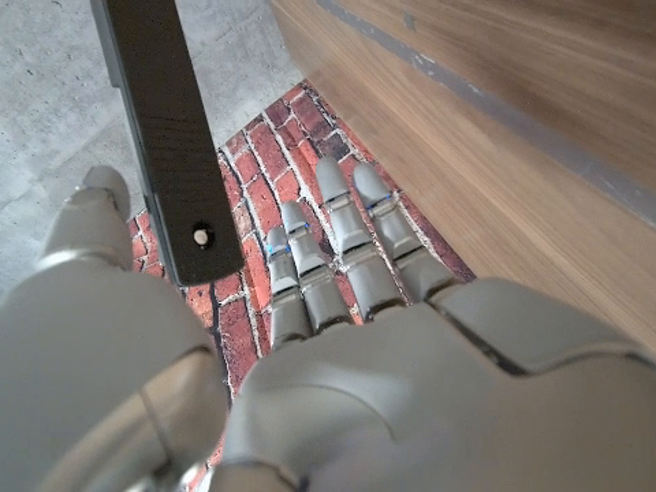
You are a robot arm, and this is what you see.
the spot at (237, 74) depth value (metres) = 0.84
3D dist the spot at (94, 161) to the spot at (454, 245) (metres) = 0.93
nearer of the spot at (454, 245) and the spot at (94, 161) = spot at (454, 245)
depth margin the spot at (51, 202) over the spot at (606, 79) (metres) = 0.64
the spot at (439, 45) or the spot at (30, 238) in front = spot at (439, 45)
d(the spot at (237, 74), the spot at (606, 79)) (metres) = 0.86
